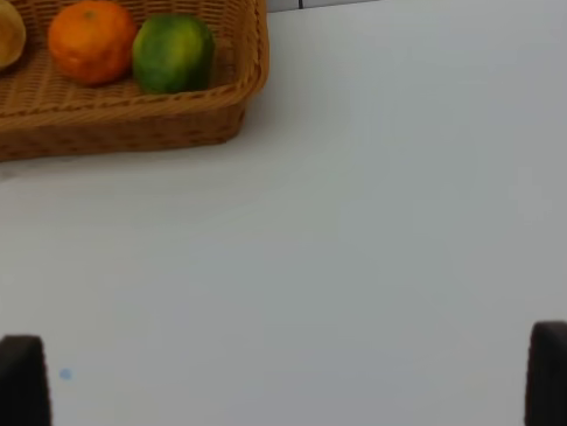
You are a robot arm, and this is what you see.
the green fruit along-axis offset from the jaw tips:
0.441 m
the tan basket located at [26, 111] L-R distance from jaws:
left by 0.172 m
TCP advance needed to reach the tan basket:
0.386 m
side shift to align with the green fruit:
left by 0.071 m
